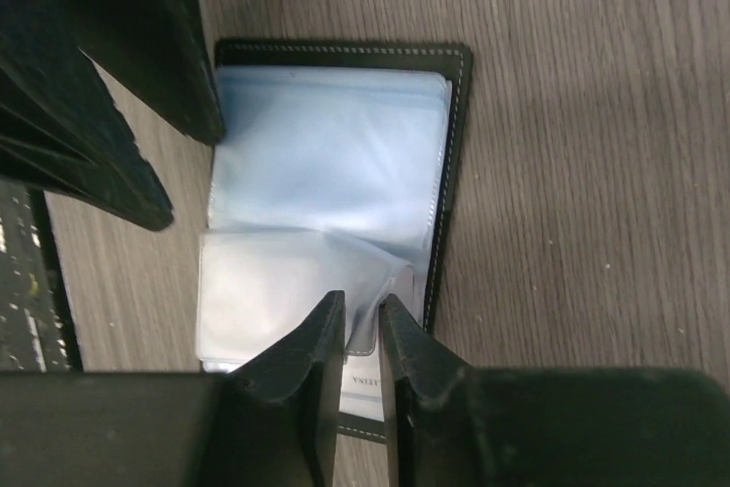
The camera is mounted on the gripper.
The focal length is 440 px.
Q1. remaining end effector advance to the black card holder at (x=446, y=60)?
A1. 7.2 centimetres

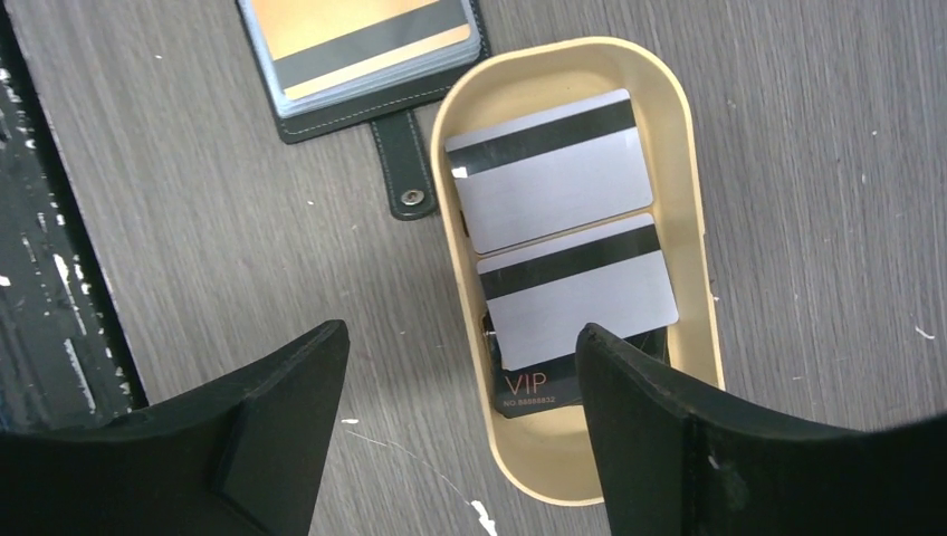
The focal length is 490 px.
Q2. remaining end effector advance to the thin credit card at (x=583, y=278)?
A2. 5.9 centimetres

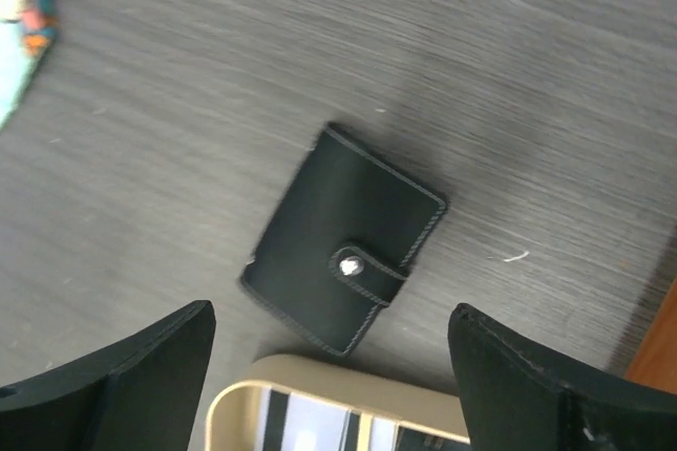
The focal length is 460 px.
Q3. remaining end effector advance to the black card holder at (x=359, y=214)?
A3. 8.1 centimetres

